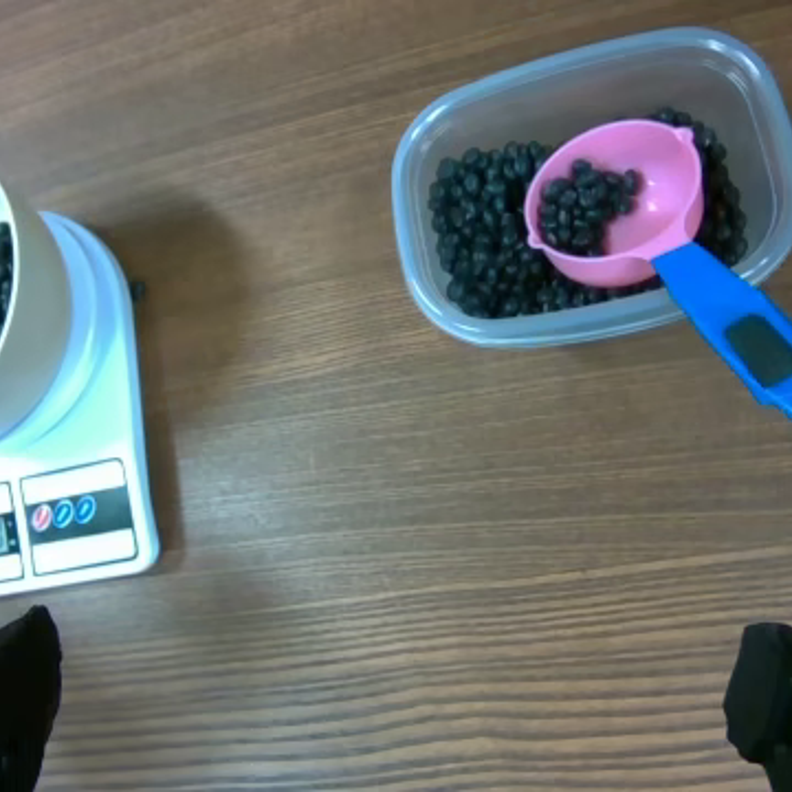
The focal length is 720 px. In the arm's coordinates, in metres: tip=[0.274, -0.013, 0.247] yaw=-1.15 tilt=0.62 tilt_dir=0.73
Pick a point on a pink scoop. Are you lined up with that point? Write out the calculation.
Pink scoop: pixel (617, 201)
Spot straight below the gripper: (522, 552)
Error right in the image ≈ 0.048 m
Error up in the image ≈ 0.161 m
Image right, in the arm's axes = (cos(yaw), sin(yaw)) = (cos(-1.15), sin(-1.15)) = (0.408, -0.913)
Image up, in the arm's axes = (-sin(yaw), cos(yaw)) = (0.913, 0.408)
Move = error right · image right + error up · image up = 0.048 · (0.408, -0.913) + 0.161 · (0.913, 0.408) = (0.167, 0.022) m
Goal = tip + move = (0.274, -0.013) + (0.167, 0.022) = (0.441, 0.009) m
Length of the move = √(0.167² + 0.022²) = 0.168 m
Lined up (within 0.02 m)? 0.168 ≥ 0.02, so no
